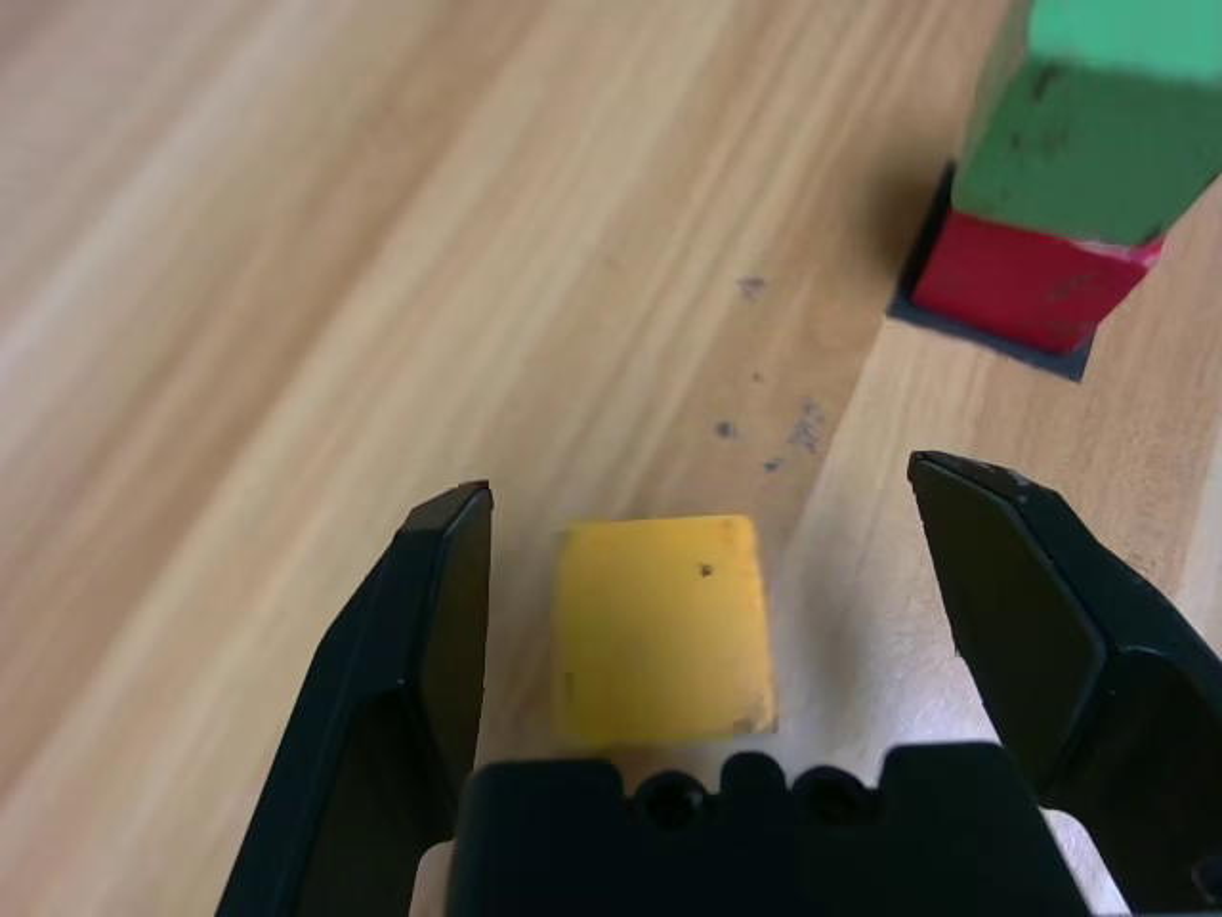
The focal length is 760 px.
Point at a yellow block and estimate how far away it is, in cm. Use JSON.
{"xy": [665, 629], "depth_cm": 13.4}
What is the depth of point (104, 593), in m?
0.19
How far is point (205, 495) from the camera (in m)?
0.19
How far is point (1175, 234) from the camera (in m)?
0.20
